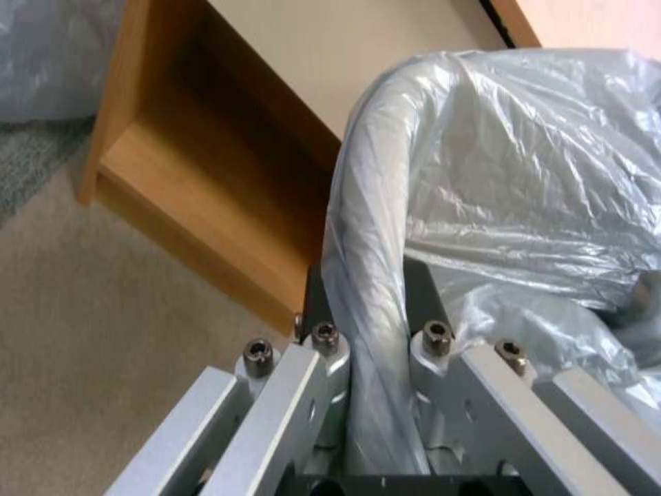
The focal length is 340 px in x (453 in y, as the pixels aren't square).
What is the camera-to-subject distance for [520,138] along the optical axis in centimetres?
13.1

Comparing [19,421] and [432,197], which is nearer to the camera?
[432,197]

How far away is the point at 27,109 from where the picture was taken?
363 mm

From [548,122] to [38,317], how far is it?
1.487 feet

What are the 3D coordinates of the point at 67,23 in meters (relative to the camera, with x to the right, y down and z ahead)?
(-0.302, -0.193, 0.382)

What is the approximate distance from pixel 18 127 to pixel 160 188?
0.171 m

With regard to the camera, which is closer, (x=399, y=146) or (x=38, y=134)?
(x=399, y=146)

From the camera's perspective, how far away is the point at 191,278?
47.2 centimetres

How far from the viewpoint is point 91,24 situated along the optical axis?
0.414 metres

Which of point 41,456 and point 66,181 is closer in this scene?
point 41,456

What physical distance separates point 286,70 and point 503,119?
8.76 inches

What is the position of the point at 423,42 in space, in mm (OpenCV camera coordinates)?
(76, -126, 274)

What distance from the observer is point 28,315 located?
340 mm

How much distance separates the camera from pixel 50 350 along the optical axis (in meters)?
0.342

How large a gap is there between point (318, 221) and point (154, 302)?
0.285m

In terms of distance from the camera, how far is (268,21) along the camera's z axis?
28.2cm

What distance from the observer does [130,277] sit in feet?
1.374

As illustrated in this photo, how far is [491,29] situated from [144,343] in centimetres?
43.4

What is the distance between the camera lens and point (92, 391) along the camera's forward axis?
13.81 inches

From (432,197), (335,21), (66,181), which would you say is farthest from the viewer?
(66,181)

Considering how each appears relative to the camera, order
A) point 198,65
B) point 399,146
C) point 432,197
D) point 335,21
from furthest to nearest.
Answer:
point 198,65, point 335,21, point 432,197, point 399,146

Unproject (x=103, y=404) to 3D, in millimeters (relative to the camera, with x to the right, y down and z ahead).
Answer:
(-240, 125, 353)

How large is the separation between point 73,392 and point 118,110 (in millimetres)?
225
